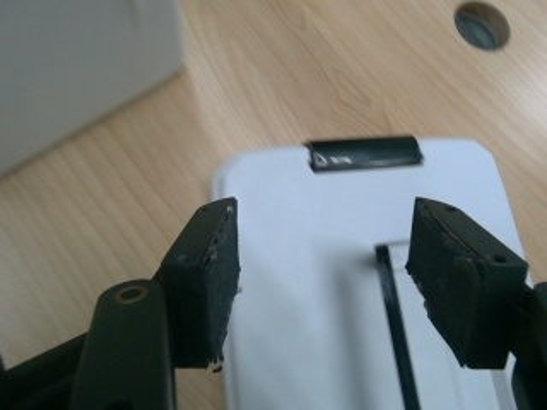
The black clip near [366, 154]: more than 10 centimetres from the lens or not? Return a boolean.

True

Between point [204, 269] and the black clip near [366, 154], how far is it (cm)?

Around 16.5 centimetres.

How far into the scene is point [233, 111], counting from the camera (cm)?

Around 24.5 centimetres.

Point [129, 275] — depth (cm)?

Around 21.1 centimetres.

How far is point [159, 204] from where the picture was taken (cm)?

Around 22.3 centimetres.

